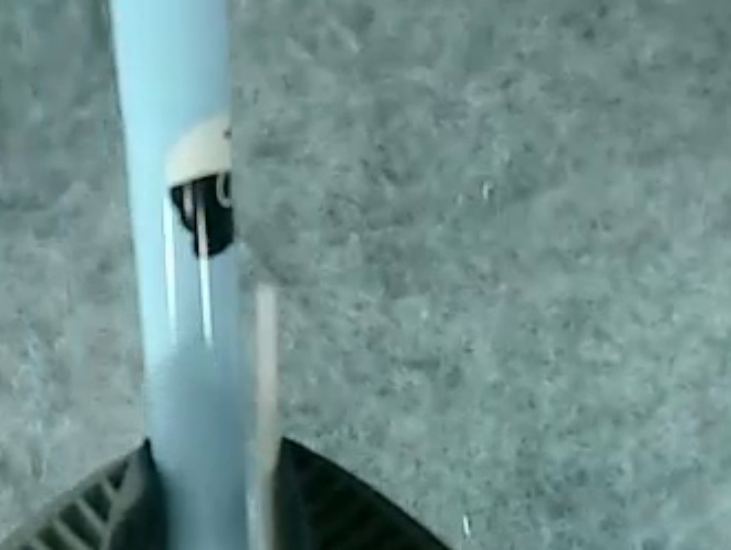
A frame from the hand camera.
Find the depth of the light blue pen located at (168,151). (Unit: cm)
10.6 cm

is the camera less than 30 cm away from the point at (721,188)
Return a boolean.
true

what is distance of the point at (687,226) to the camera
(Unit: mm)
214 mm

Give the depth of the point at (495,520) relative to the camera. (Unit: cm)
23.2 cm

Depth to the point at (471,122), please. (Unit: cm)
21.0 cm

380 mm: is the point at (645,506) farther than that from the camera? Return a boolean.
false

